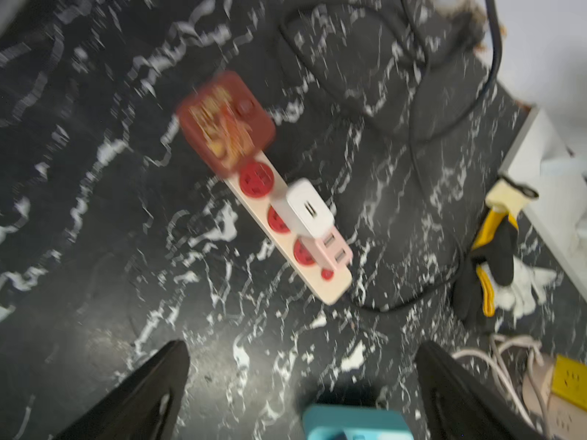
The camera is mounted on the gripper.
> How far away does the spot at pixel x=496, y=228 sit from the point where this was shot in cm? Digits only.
37.1
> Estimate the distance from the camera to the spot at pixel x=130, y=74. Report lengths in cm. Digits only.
24.4
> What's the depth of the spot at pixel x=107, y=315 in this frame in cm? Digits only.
24.4
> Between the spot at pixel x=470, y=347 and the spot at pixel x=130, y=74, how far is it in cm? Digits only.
57.1
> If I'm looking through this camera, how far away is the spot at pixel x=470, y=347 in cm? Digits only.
38.9
